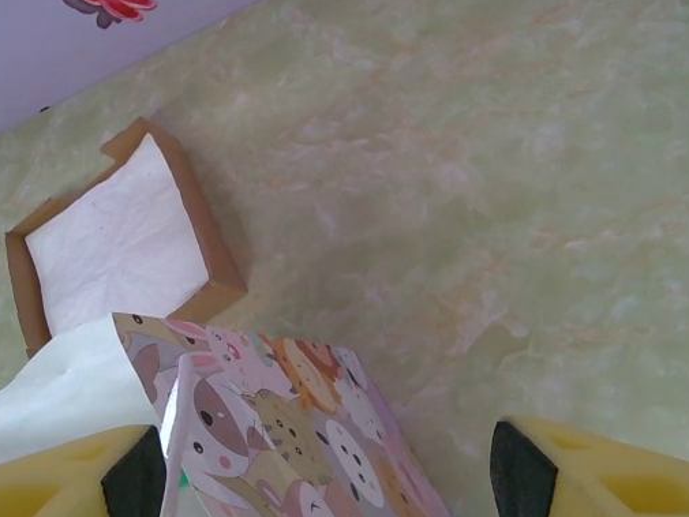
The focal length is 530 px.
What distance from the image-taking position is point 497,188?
0.434 metres

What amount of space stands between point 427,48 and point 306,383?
0.335 metres

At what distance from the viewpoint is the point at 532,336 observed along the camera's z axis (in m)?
0.400

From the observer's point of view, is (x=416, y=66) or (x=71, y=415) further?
(x=416, y=66)

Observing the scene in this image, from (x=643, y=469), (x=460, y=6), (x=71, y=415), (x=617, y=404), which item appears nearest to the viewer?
(x=643, y=469)

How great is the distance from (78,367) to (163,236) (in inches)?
11.84

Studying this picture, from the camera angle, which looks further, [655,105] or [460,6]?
[460,6]

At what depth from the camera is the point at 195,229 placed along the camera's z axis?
465 millimetres

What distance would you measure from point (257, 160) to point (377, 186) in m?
0.132

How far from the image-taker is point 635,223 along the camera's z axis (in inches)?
15.45

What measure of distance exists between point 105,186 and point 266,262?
211 mm

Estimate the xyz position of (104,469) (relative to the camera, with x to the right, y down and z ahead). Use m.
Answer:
(-0.033, 0.029, 0.073)

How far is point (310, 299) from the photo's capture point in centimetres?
47.0

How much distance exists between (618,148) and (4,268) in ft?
2.184

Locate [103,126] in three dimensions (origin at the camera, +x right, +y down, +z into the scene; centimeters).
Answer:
(-29.1, -15.9, 61.8)

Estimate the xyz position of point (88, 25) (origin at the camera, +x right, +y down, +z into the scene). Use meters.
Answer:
(-0.283, -0.257, 0.557)

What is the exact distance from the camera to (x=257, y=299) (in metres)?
0.489

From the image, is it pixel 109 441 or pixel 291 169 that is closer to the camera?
pixel 109 441

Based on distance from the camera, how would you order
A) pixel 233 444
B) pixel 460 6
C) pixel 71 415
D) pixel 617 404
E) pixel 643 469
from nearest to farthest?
pixel 643 469 → pixel 233 444 → pixel 71 415 → pixel 617 404 → pixel 460 6

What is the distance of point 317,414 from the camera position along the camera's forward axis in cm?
29.0

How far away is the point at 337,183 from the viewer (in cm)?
48.7

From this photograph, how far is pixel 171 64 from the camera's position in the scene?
0.601 metres

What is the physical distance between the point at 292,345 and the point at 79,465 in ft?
0.857
